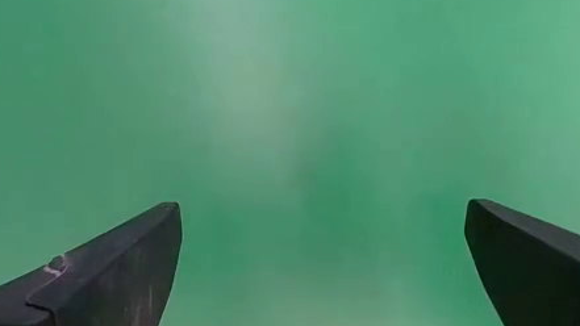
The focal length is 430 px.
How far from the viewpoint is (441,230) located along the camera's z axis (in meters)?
0.14

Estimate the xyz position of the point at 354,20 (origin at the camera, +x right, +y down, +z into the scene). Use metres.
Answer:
(0.021, -0.047, 0.140)

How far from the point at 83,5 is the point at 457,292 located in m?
0.16

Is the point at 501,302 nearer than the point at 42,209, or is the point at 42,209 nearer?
the point at 501,302

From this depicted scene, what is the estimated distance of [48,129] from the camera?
0.15m

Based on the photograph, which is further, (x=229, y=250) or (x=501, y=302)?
(x=229, y=250)

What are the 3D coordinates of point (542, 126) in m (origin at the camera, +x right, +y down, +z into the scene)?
(0.081, -0.012, 0.135)

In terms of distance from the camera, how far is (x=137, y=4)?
145 mm

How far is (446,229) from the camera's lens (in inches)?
5.38

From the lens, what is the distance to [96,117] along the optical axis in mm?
146

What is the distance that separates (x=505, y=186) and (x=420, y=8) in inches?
2.51

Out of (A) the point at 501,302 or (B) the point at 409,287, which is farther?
(B) the point at 409,287

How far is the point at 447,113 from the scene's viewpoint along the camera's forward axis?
13.7 centimetres

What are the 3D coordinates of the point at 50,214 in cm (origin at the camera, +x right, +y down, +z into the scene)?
(-8.2, 1.8, 14.7)

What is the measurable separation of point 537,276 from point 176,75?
0.12 meters

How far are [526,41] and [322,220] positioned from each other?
88 millimetres

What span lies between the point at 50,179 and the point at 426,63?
0.13 metres

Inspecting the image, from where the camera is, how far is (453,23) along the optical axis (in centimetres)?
13.7

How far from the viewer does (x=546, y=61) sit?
135 mm

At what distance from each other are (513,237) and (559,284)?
1.4 centimetres

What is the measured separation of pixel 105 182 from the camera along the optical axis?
0.14 meters
